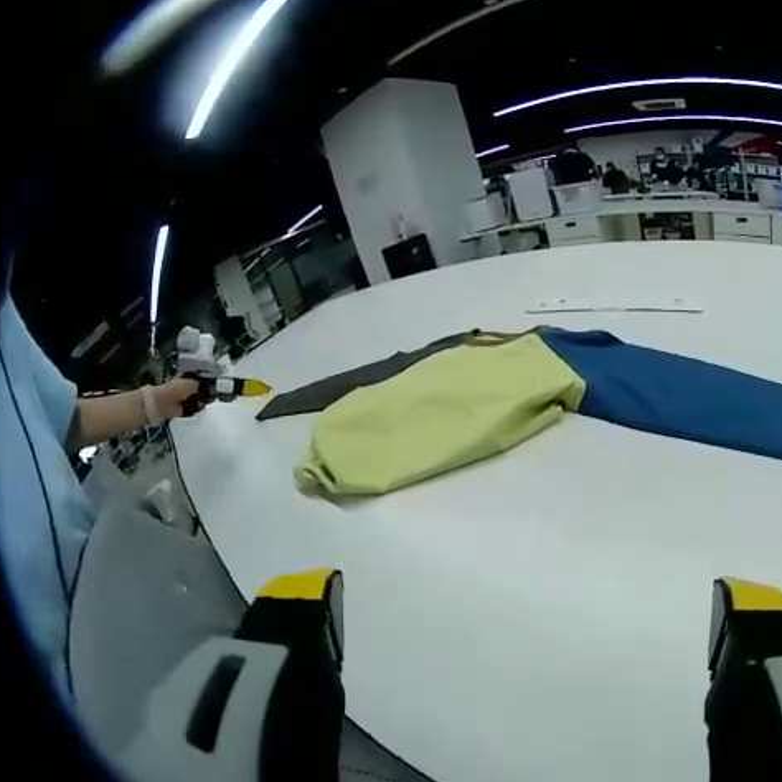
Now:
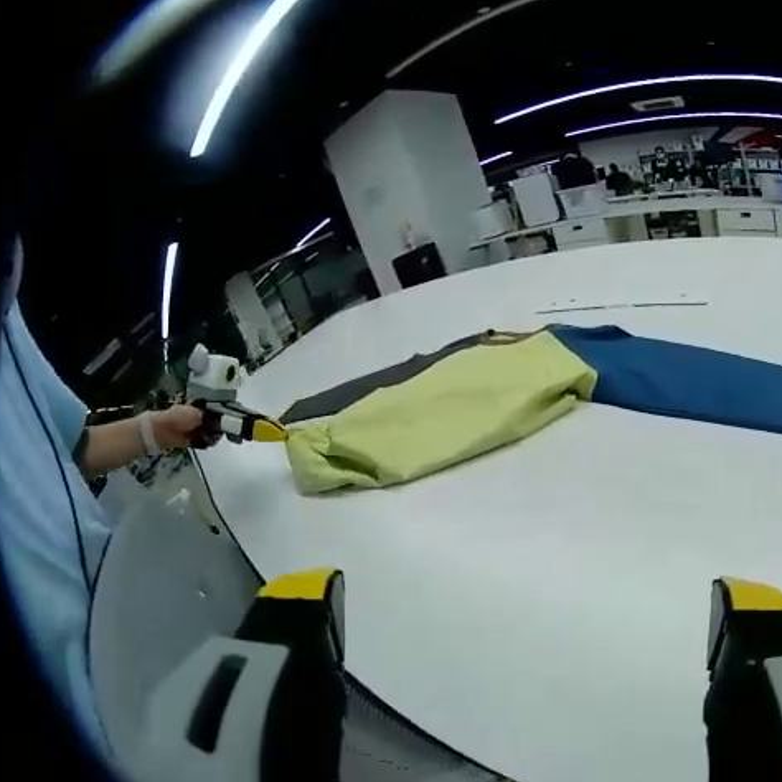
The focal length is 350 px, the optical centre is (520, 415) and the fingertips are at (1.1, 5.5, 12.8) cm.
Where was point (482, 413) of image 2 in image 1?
[463, 423]
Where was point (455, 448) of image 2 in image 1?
[434, 459]
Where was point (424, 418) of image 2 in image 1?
[404, 424]
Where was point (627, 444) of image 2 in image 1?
[614, 463]
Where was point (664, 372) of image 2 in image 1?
[654, 384]
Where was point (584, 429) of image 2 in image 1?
[571, 443]
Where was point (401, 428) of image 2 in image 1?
[380, 434]
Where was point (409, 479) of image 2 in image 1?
[390, 489]
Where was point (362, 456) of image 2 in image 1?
[339, 462]
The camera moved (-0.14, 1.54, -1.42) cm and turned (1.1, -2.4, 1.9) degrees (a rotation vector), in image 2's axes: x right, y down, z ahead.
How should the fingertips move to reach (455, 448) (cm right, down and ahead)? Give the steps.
Match in image 1: (434, 459)
Lens distortion: small
Without the rotation = (434, 459) rotated by (-1.1, 2.4, -1.9) degrees = (451, 468)
Disparity in y = 468 - 448 = 20 px
Pixels from centre = 468 - 415 = 53 px
Depth = (focal length * move down - pixels from centre * move ahead) / disparity = (350 * 1.54 - 53 * (-1.42)) / 20 = (539 - (-75.26)) / 20 = 614.26 / 20 = 30.7 cm
Right of the camera = (x - centre x) * depth / focal length = (455 - 520) * 30.7 / 350 = -5.7 cm
Down from the camera = (y - centre y) * depth / focal length = (448 - 415) * 30.7 / 350 = 2.9 cm
Offset = (right, down, depth) - fingertips = (-5.7, 2.9, 30.7) - (1.1, 5.5, 12.8) = (-6.8, -2.6, 17.9) cm
Between the fingers? no
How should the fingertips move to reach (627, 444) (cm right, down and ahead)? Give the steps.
Match in image 1: (614, 463)
Lens distortion: small
Without the rotation = (614, 463) rotated by (-1.1, 2.4, -1.9) degrees = (632, 467)
Disparity in y = 467 - 444 = 23 px
Pixels from centre = 467 - 415 = 52 px
Depth = (focal length * move down - pixels from centre * move ahead) / disparity = (350 * 1.54 - 52 * (-1.42)) / 23 = (539 - (-73.84)) / 23 = 612.84 / 23 = 26.6 cm
Right of the camera ~ 8.5 cm
Down from the camera ~ 2.3 cm
Offset = (right, down, depth) - fingertips = (8.5, 2.3, 26.6) - (1.1, 5.5, 12.8) = (7.4, -3.2, 13.8) cm
Between the fingers? no
